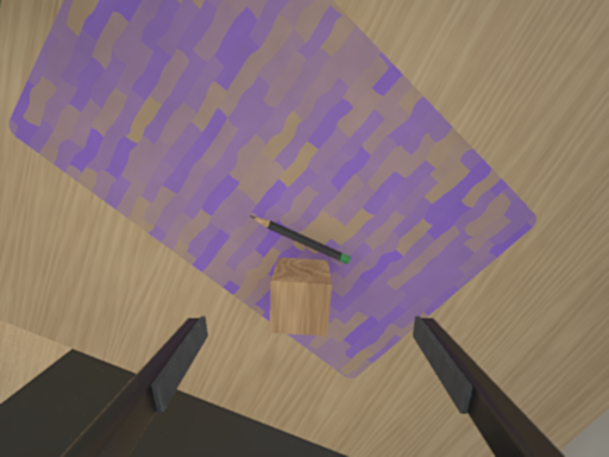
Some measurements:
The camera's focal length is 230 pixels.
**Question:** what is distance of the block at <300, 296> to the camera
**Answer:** 7.5 in

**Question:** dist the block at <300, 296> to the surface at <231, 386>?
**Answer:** 7.3 in

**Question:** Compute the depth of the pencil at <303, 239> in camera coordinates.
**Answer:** 8.7 in

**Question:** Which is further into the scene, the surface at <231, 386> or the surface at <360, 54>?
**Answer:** the surface at <231, 386>

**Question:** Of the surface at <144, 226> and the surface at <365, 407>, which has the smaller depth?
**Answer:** the surface at <144, 226>

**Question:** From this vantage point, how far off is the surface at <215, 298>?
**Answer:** 9.9 in

